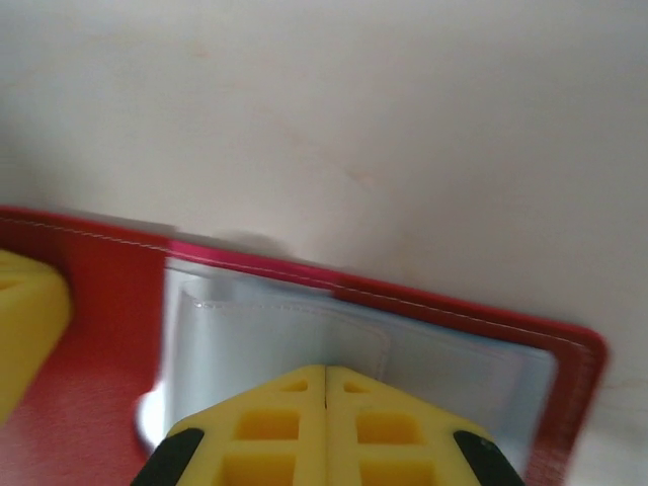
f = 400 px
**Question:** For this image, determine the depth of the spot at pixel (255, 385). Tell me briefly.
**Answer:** I'd estimate 100 millimeters.

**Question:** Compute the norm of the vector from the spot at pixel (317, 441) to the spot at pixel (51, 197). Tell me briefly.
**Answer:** About 97 millimeters apart.

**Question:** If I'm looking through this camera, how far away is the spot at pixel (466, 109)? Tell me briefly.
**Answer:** Looks like 80 millimeters.

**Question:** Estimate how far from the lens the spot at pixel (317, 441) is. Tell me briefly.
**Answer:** Its depth is about 60 millimeters.

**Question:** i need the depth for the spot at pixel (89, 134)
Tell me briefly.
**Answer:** That's 101 millimeters.

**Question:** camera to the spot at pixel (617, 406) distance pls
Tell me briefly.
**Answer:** I'd estimate 87 millimeters.

